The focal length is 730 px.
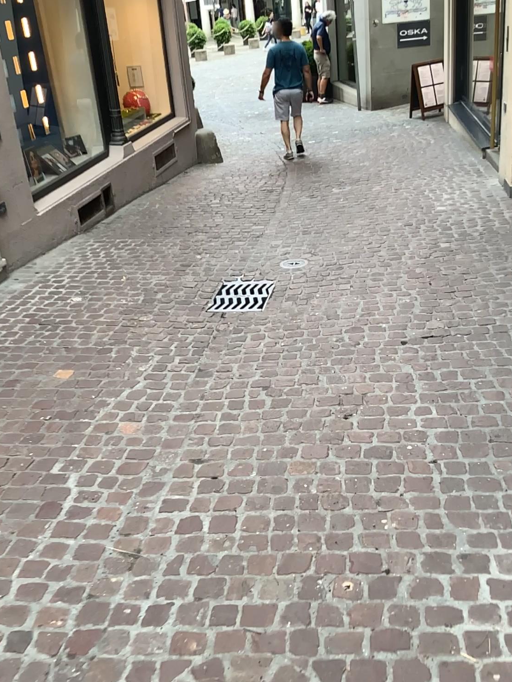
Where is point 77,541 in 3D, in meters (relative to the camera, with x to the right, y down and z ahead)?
(-0.60, 0.68, 2.48)

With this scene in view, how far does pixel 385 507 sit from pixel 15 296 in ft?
10.9

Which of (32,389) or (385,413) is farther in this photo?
(32,389)

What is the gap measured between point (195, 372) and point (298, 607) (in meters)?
1.73

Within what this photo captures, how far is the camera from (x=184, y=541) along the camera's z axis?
2441 millimetres

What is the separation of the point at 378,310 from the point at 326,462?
1.61 m

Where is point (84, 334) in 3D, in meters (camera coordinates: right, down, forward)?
(-0.99, -0.04, 4.24)

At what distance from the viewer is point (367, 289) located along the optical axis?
455cm

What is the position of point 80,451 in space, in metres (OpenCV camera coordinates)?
(-0.72, 0.46, 3.03)

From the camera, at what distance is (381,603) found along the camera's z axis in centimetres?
208

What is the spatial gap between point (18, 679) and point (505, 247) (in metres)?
4.11

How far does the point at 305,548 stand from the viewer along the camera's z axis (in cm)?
234

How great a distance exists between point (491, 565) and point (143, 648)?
103 cm

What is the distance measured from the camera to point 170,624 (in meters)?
2.10

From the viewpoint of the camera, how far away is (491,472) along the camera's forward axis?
8.56ft

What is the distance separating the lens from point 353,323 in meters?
4.06

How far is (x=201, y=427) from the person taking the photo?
3.15 metres

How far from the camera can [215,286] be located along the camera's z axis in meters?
4.90

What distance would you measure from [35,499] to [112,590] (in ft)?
2.06
